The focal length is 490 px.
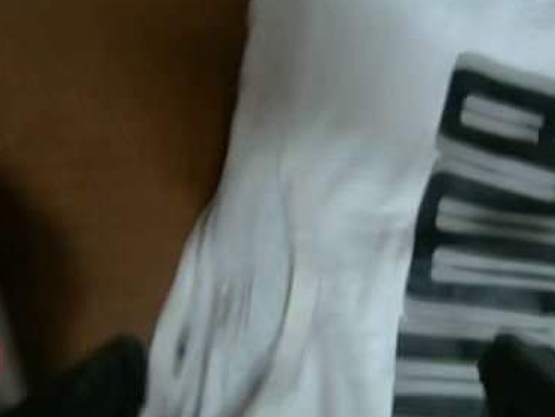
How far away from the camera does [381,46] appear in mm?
241

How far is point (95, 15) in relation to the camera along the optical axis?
238mm

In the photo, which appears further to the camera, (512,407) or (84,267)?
(84,267)

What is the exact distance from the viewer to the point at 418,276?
0.779ft

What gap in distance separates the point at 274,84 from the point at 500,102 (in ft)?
0.388

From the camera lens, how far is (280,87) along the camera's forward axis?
239mm

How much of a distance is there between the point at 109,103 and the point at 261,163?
3.06 inches

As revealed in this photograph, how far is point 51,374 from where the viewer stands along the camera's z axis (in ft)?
0.759

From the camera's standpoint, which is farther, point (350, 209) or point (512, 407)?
point (350, 209)

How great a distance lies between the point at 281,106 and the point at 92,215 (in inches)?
4.08

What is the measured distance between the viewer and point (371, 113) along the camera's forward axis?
24.0 cm

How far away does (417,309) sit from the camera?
0.237 metres

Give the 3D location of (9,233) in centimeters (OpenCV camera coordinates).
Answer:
(-12.3, 1.1, 23.3)

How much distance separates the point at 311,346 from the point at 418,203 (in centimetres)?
8.8

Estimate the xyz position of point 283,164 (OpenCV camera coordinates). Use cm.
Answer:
(0.3, -2.2, 23.8)

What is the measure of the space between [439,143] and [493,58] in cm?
5.5

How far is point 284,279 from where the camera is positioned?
0.773ft

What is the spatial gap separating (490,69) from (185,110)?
0.519ft

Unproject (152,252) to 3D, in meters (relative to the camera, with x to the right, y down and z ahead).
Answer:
(-0.058, 0.020, 0.234)

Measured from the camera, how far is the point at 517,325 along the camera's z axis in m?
0.238

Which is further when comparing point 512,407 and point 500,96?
point 500,96
